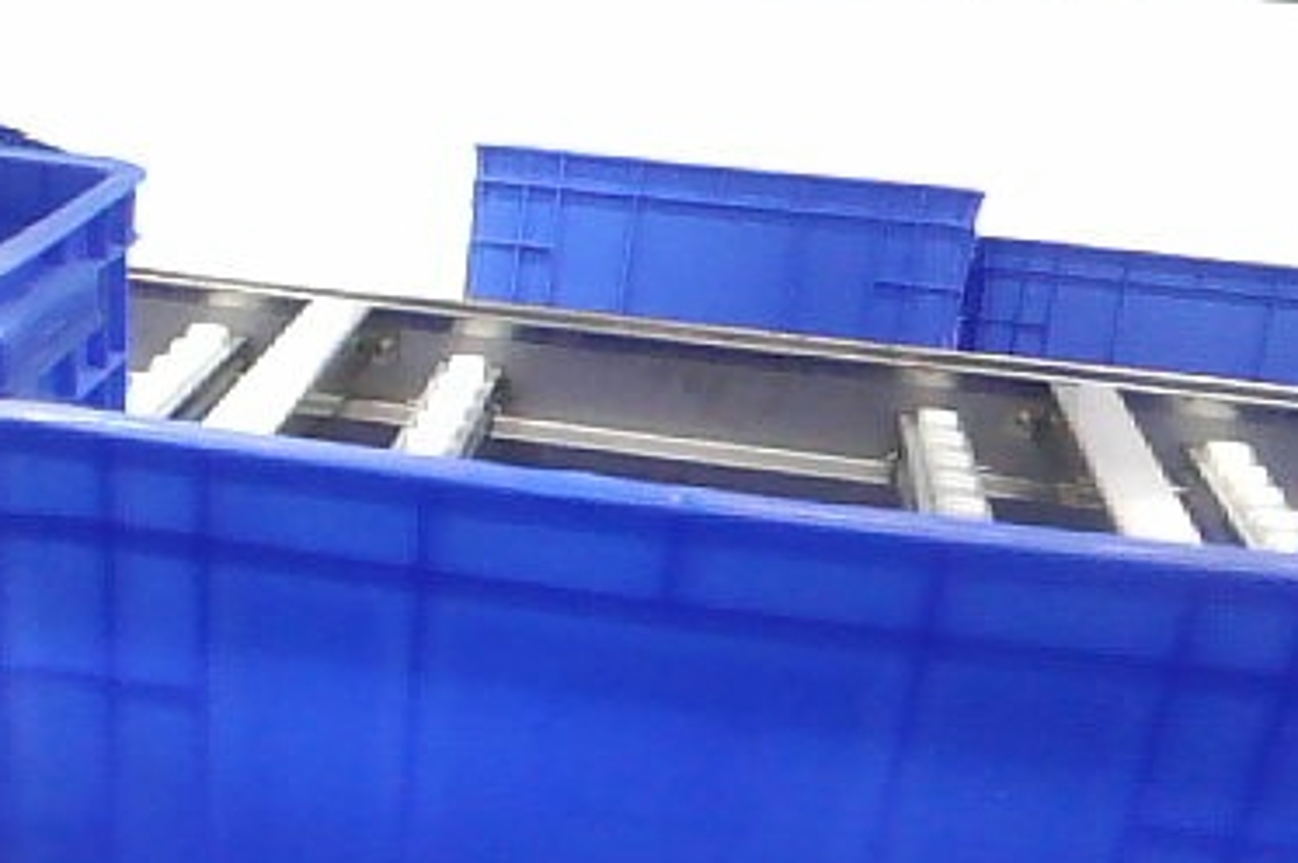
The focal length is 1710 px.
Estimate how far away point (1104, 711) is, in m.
0.463
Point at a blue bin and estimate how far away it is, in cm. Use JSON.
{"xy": [593, 234], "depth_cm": 146.1}
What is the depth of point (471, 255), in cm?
148.3
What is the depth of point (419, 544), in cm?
47.6
